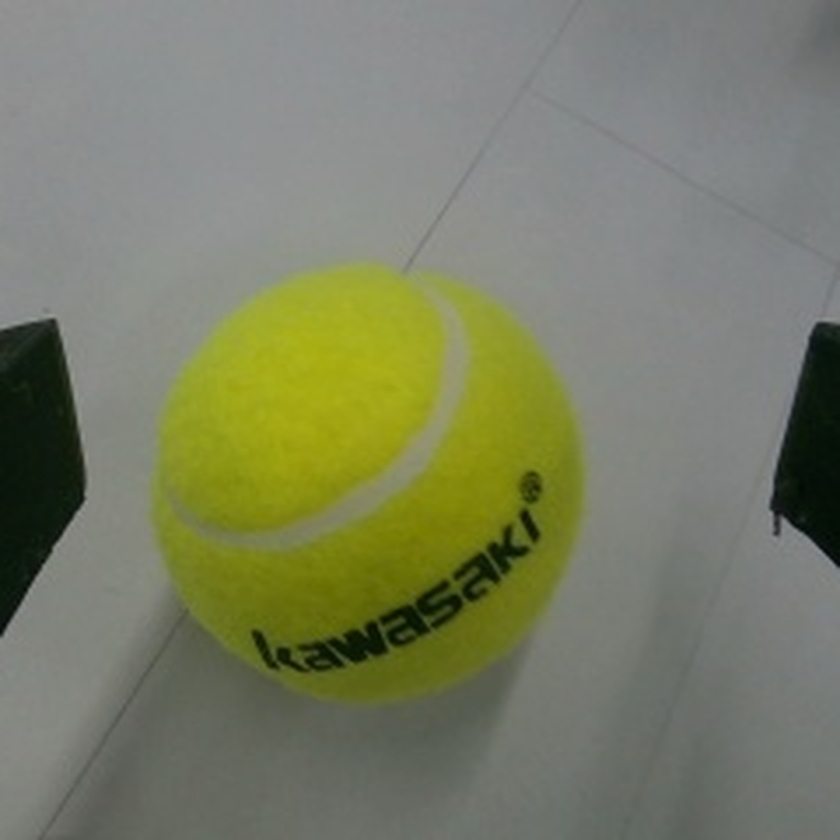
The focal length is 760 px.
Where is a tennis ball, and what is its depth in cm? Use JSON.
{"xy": [369, 495], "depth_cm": 9.0}
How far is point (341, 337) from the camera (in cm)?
9.7
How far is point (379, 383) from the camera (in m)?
0.093
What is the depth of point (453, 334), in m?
0.099
